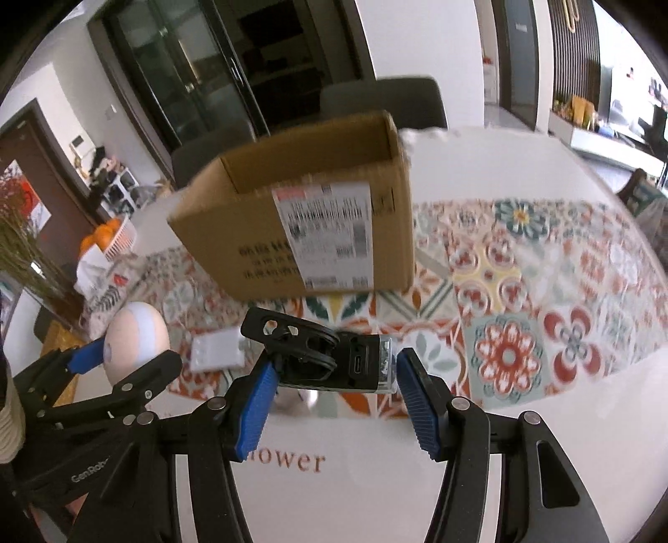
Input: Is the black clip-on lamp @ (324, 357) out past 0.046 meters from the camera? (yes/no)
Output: yes
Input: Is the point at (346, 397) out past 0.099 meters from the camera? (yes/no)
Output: yes
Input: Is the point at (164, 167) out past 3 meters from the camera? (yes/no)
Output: no
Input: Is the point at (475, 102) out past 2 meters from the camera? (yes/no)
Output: no
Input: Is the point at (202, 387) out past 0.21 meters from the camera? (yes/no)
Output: yes
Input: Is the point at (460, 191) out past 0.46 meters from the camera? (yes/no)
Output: no
